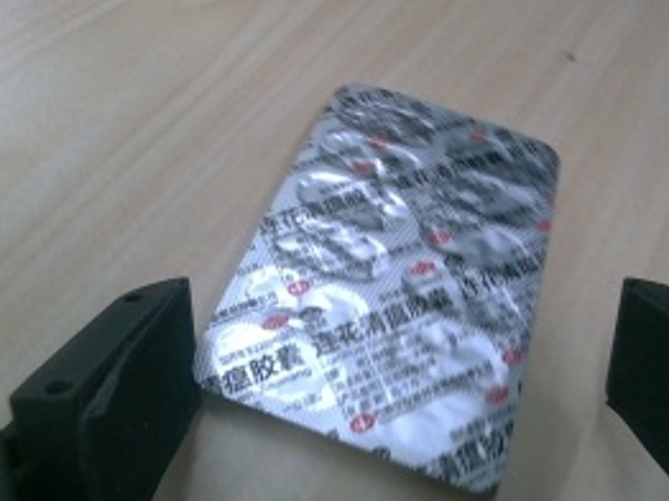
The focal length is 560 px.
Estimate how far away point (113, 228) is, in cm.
11.9
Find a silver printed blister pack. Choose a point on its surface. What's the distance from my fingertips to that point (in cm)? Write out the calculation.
Where the fingertips would meet: pixel (397, 313), depth ≈ 11.4 cm
Silver printed blister pack: pixel (366, 338), depth ≈ 10.5 cm
Ahead = object depth - fingertip depth = 10.5 - 11.4 = -0.9 cm
Right of the fingertips ≈ -0.7 cm
Down from the fingertips ≈ 0.4 cm
Total distance = sqrt(ahead^2 + right^2 + down^2) = sqrt((-0.9)^2 + (-0.7)^2 + 0.4^2) = 1.2 cm
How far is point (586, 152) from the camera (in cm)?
14.8
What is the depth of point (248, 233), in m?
0.122
